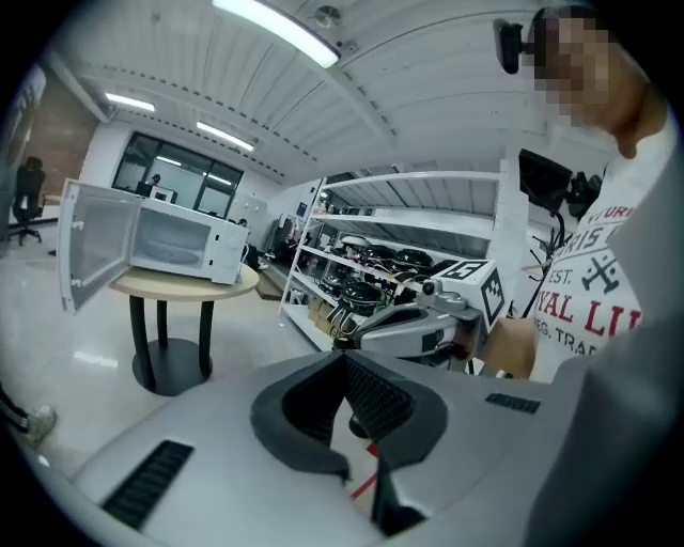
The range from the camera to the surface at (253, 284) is 0.83 m.
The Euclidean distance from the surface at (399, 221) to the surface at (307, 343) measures 1.71 m.
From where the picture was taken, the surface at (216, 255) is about 0.58 m away.
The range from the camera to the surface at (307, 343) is 1.91 m.
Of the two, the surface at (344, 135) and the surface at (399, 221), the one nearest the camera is the surface at (399, 221).
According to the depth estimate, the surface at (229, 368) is 1.05 m from the camera.
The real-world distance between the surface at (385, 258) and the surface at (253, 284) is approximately 1.03 m.
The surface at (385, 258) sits 1.37 m from the camera.
